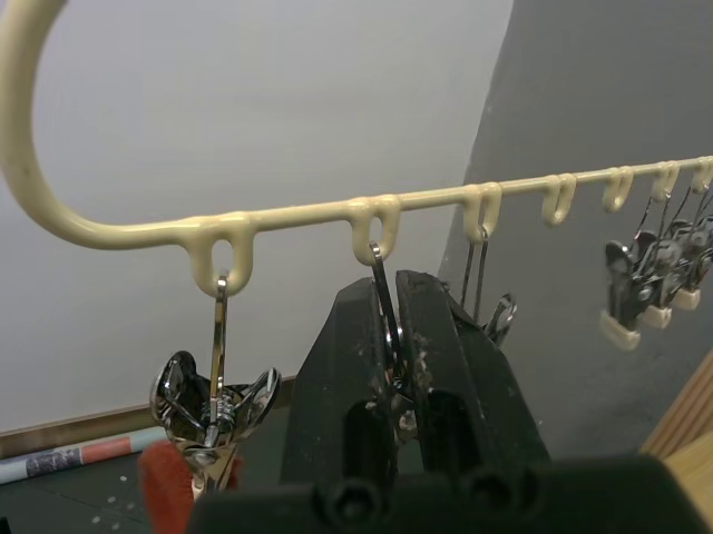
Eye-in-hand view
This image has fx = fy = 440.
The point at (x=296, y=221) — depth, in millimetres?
about 115 mm
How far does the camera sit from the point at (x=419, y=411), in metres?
about 0.067 m
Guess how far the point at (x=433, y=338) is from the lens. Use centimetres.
about 7.4 cm
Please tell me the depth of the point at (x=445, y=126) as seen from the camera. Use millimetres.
about 803 mm
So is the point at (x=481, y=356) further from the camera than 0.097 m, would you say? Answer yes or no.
no
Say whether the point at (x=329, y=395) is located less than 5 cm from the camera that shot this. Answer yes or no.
no
